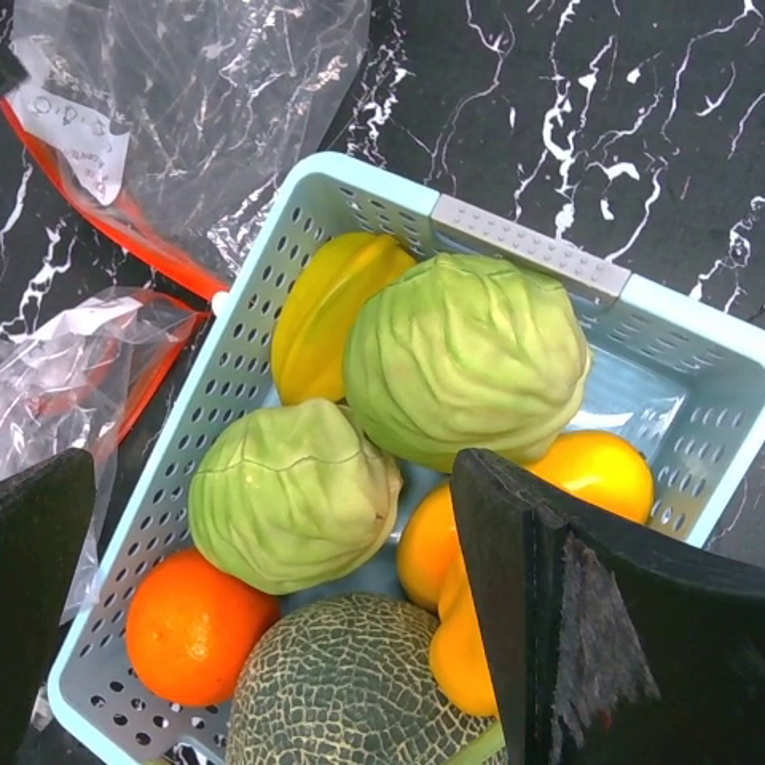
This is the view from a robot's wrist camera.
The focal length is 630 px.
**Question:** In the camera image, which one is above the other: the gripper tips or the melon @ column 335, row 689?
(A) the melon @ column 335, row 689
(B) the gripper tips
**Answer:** B

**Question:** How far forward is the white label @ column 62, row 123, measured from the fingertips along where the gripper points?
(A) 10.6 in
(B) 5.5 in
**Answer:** A

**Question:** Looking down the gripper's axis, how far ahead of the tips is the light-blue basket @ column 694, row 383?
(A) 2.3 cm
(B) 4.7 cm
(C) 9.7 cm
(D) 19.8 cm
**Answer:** C

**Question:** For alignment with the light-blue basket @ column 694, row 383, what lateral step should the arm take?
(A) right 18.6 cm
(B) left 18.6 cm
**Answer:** A

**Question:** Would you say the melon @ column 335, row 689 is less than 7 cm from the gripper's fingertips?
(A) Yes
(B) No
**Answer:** B

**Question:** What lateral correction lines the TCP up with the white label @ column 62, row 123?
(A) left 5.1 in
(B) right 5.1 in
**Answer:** A

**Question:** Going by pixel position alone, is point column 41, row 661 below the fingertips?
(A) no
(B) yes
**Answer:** B

